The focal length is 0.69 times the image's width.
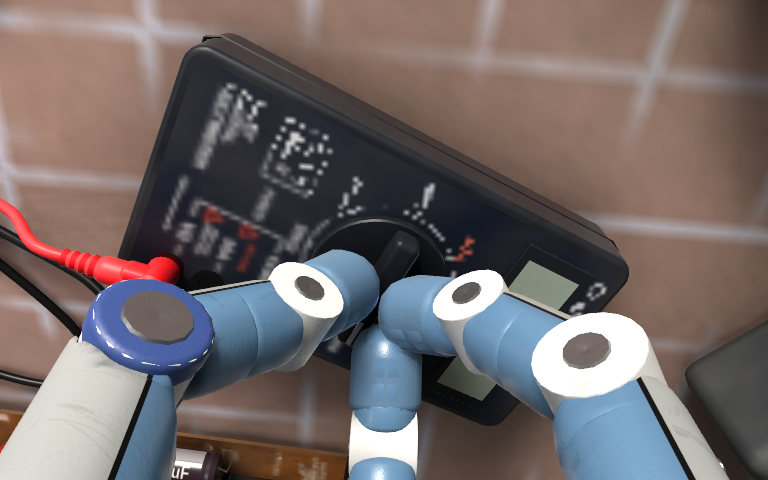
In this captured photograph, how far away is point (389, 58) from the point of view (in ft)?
0.463

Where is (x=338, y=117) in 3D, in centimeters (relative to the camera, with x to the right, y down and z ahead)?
(-1.1, -2.9, 12.4)

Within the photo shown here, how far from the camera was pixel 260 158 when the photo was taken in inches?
5.08

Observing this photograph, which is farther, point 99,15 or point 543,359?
point 99,15

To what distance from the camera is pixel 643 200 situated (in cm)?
15.8

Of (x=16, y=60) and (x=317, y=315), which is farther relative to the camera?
(x=16, y=60)

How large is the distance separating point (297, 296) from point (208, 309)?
0.021 metres

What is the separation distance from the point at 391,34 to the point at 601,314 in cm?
9.0

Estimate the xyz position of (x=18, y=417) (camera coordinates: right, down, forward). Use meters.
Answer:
(-0.138, 0.067, 0.201)

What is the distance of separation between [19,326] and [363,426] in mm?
137

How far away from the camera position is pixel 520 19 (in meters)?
0.136

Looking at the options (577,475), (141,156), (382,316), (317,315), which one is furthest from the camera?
(141,156)

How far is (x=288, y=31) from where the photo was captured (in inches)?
5.45

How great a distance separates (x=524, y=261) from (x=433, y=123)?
0.150ft

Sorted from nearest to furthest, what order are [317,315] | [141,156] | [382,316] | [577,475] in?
[577,475] < [317,315] < [382,316] < [141,156]

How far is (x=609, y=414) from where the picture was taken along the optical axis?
69 mm

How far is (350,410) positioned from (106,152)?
0.400 ft

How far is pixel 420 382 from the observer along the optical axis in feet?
0.435

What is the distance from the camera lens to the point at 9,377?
194 mm

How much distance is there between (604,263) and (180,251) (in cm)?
11.3

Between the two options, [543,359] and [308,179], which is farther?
[308,179]

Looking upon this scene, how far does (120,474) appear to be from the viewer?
2.29 inches

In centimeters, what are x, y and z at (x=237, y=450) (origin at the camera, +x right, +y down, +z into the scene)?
(-5.7, 8.2, 20.6)
